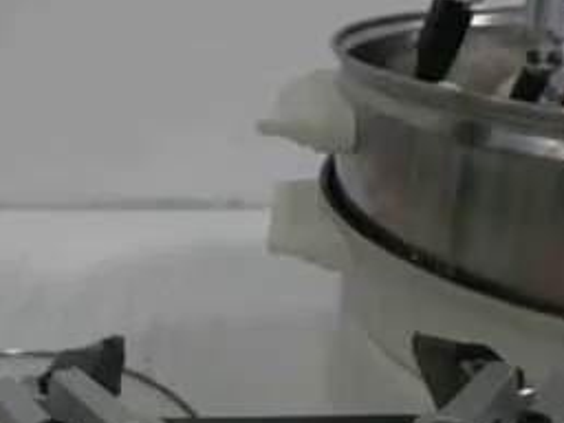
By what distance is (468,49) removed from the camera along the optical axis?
45.0 centimetres

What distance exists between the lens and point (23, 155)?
2.357 ft

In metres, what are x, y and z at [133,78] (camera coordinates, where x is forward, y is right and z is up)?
(0.694, -0.146, 0.130)

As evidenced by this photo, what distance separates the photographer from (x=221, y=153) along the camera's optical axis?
28.51 inches

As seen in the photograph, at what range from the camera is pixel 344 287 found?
36.2 cm

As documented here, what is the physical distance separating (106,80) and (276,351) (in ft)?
1.11

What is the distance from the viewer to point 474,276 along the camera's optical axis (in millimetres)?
278

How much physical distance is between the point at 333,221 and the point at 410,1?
39.4cm

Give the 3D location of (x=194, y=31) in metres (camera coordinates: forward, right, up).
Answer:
(0.680, -0.084, 0.171)

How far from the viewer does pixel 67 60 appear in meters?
0.69

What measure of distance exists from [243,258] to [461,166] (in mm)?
379

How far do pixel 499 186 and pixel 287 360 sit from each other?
26.3cm

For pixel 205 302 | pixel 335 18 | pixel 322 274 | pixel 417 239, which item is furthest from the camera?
pixel 335 18

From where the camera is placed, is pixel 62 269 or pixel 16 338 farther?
pixel 62 269

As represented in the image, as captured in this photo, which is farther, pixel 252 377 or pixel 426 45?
pixel 252 377

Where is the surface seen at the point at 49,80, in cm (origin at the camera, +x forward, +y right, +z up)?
(69.2, -22.8, 12.8)

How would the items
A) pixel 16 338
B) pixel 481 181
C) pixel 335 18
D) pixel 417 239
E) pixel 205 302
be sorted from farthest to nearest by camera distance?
1. pixel 335 18
2. pixel 205 302
3. pixel 16 338
4. pixel 417 239
5. pixel 481 181

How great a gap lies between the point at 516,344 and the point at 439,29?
18.1 centimetres

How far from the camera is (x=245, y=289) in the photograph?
0.58m

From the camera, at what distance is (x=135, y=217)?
712 millimetres

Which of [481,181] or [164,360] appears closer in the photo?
[481,181]

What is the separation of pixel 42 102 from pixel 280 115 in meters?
0.44

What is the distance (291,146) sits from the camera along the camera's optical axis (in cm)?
72.3
